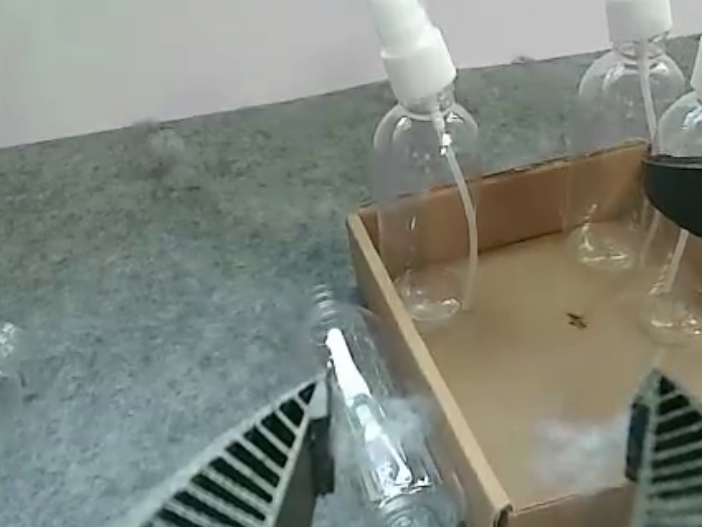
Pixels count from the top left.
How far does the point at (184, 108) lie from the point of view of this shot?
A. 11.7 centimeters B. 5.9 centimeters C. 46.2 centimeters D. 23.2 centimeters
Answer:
C
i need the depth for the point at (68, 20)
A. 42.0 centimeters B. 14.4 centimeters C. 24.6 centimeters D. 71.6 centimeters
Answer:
A
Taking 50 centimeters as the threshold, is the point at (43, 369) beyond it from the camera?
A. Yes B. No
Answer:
B
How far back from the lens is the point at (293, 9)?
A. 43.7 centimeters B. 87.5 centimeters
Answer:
A
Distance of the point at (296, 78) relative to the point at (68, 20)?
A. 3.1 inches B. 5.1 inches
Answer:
B
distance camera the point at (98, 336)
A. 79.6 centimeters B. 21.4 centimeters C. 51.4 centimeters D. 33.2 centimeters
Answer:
D
